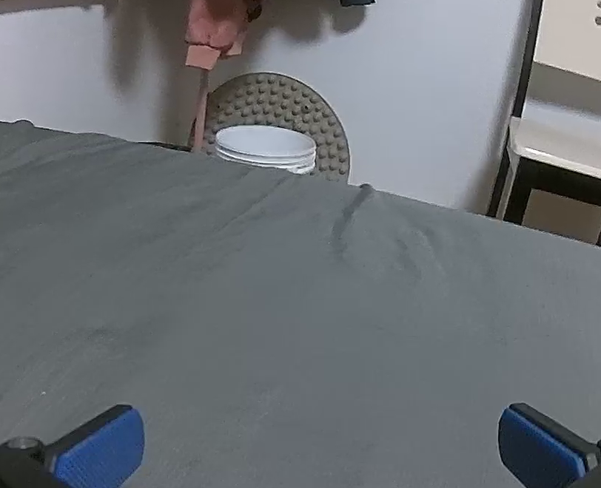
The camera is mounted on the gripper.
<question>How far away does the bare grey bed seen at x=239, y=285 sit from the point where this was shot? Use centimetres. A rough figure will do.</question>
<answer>30 centimetres</answer>
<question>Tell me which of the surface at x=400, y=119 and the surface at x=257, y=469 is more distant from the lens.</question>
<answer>the surface at x=400, y=119</answer>
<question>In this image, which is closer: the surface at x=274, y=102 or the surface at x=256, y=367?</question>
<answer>the surface at x=256, y=367</answer>
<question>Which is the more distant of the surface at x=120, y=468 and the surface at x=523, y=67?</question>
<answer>the surface at x=523, y=67</answer>
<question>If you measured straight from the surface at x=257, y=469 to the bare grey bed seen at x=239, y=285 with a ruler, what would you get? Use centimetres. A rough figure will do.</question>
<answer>13 centimetres</answer>
